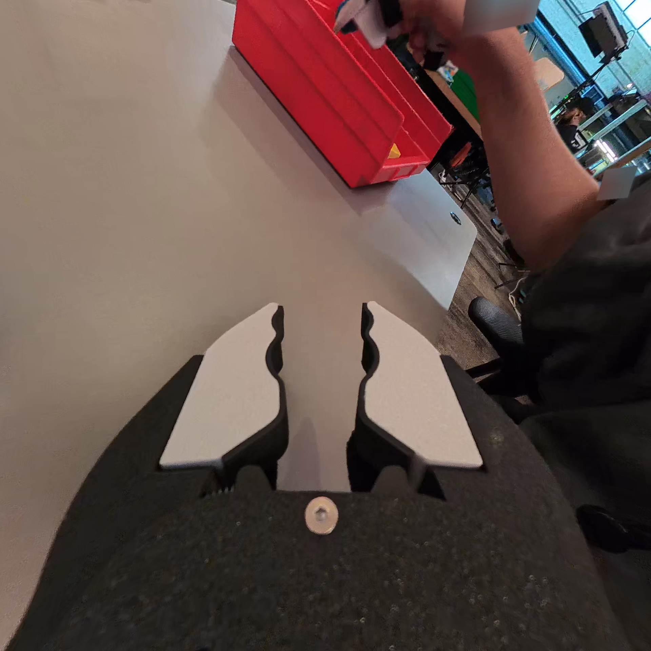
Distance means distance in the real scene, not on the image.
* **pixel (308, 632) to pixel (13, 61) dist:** 351 mm
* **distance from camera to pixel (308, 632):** 37 mm
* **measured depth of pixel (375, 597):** 40 mm
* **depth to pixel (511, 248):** 3342 mm
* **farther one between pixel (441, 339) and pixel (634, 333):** Pixel (441, 339)
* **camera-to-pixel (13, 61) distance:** 192 mm
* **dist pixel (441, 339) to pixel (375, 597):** 1745 mm
